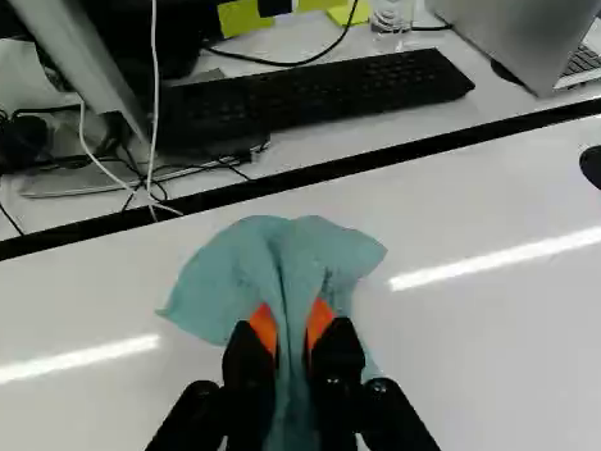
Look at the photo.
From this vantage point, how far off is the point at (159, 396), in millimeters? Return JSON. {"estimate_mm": 261}
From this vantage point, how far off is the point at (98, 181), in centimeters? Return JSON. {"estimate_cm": 40.3}
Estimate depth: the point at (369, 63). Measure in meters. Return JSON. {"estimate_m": 0.488}
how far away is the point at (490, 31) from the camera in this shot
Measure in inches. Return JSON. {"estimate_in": 19.6}
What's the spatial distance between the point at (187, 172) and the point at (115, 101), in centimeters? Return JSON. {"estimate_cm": 10.6}
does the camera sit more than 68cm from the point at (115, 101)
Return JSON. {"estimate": false}
